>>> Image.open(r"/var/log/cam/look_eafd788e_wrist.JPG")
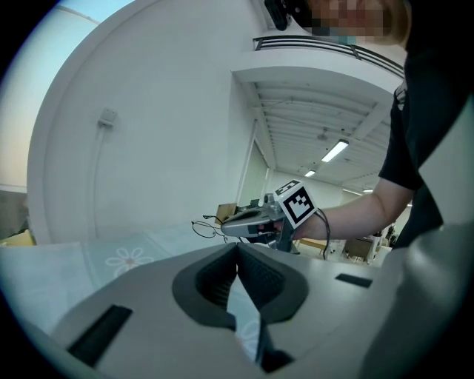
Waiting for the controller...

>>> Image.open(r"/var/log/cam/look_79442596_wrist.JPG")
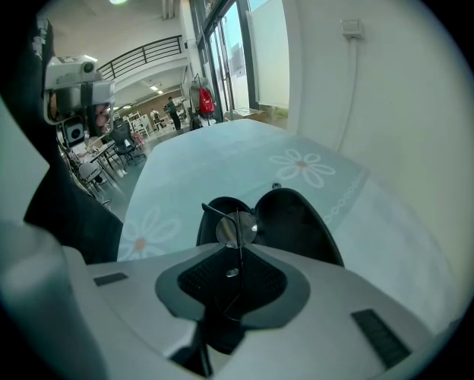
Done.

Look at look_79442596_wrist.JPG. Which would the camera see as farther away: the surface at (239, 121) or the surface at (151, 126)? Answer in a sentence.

The surface at (151, 126) is further away.

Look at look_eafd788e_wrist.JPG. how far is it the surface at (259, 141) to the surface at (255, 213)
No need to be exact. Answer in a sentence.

It comes to 3.0 m.

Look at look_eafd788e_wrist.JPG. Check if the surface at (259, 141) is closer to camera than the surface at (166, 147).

No

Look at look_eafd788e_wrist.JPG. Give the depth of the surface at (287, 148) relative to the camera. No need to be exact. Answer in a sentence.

It's about 3.2 m away.

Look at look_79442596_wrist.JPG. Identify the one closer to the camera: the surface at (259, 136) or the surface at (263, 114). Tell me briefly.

the surface at (259, 136)

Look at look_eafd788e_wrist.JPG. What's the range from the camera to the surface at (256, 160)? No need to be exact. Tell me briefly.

Around 3.2 m.

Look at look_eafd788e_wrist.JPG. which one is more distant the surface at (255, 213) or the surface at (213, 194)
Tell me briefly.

The surface at (213, 194), by depth.

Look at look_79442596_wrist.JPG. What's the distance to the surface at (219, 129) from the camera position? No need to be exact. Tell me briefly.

About 0.5 m from the camera.

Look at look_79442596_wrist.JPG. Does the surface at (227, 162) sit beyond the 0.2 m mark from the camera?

Yes

